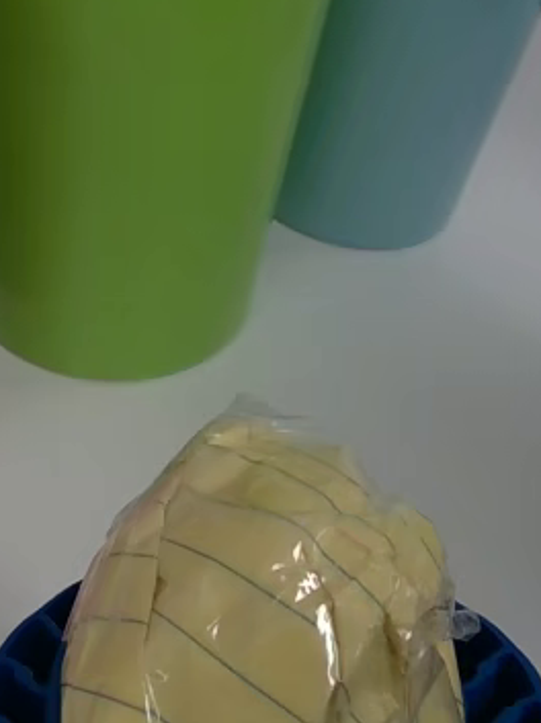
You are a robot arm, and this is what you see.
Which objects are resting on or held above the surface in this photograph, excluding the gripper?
Two cups and a wrapped, crumpled paper ball
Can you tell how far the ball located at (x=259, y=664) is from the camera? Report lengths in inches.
4 in
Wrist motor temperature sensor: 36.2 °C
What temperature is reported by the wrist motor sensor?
The wrist motor sensor reports a temperature of 36.2 °C.
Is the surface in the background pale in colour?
Yes, it is.
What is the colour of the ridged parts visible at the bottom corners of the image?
Dark blue
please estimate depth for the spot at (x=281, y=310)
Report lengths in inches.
17 in
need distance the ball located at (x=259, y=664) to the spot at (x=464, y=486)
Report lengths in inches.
12 in
